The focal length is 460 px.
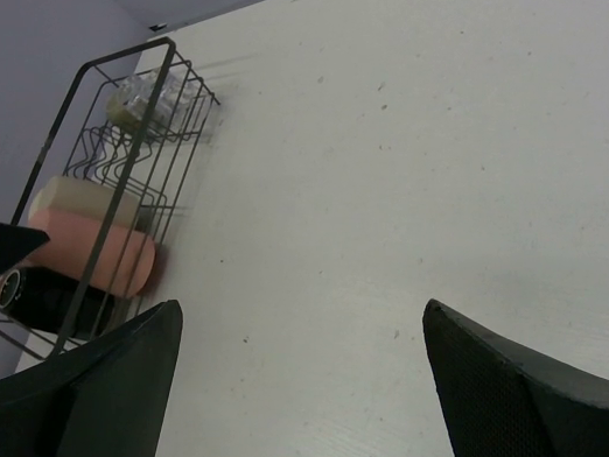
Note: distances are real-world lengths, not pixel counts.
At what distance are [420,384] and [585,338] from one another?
119 millimetres

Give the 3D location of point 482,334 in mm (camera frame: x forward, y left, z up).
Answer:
(106, -41, -25)

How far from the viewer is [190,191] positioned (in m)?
0.615

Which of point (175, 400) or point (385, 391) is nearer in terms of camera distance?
point (385, 391)

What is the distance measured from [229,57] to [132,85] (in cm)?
14.5

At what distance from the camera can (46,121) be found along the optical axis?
783 millimetres

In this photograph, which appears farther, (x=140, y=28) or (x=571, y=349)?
(x=140, y=28)

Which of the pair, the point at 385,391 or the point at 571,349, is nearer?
the point at 571,349

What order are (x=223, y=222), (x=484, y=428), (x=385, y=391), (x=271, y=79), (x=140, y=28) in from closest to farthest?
(x=484, y=428), (x=385, y=391), (x=223, y=222), (x=271, y=79), (x=140, y=28)

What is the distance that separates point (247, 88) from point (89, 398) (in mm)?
584

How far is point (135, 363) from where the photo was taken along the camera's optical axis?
104mm

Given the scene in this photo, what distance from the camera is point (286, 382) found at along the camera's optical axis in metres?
0.422

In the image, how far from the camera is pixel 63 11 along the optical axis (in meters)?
0.789

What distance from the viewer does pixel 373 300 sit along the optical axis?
39.8 cm

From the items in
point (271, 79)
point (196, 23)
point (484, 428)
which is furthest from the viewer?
point (196, 23)

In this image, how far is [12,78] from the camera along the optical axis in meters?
0.739

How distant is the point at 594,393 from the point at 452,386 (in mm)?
49

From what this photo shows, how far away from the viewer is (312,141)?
1.679 ft

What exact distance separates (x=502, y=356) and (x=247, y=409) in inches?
15.33

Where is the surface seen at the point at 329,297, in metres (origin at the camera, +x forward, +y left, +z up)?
(0.426, -0.023, -0.065)

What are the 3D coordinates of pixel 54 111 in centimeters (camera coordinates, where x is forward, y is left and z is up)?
(79.2, 43.3, 20.3)

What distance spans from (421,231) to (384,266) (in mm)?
44

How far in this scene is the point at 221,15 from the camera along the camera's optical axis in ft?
2.413
